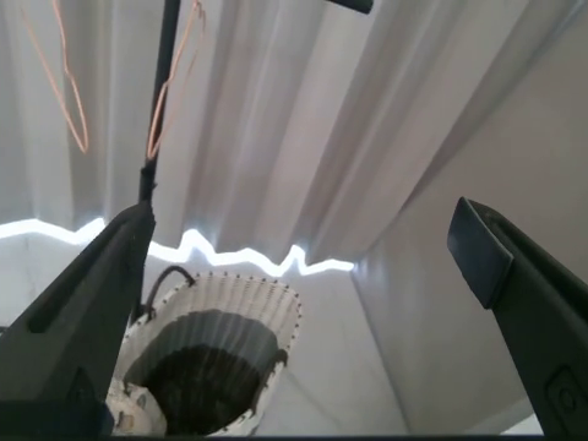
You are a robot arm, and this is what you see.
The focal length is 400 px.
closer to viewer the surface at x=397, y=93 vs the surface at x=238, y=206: surface at x=397, y=93
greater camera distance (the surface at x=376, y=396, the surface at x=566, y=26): surface at x=376, y=396
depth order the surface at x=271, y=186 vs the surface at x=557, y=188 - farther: surface at x=271, y=186
